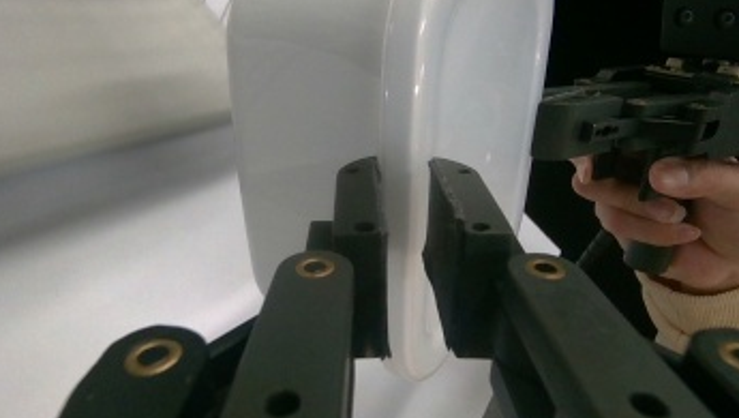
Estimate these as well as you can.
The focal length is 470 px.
Depth of the container seen at (348, 82) from the viewer? Report lengths in millimetres. Leave out the unit. 126
Please report the distance between the lens and the spot at pixel (191, 67). Report lengths in millimetres. Leave out the unit. 371
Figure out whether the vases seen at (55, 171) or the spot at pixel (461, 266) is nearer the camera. Not in the image.
